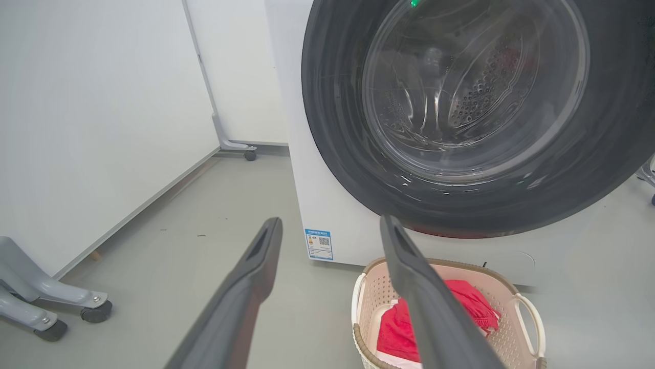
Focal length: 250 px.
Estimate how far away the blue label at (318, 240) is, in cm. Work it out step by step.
Real size: about 8.5 cm
Edge pixels: (317, 229), (321, 260)
Size in pixels = sqrt((321 - 317)^2 + (260 - 229)^2) = 31 px
Depth = focal length * real size / size in pixels = 250 * 8.5 / 31 = 68.5 cm
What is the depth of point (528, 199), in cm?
39.2
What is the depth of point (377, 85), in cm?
44.0
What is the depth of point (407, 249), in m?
0.084
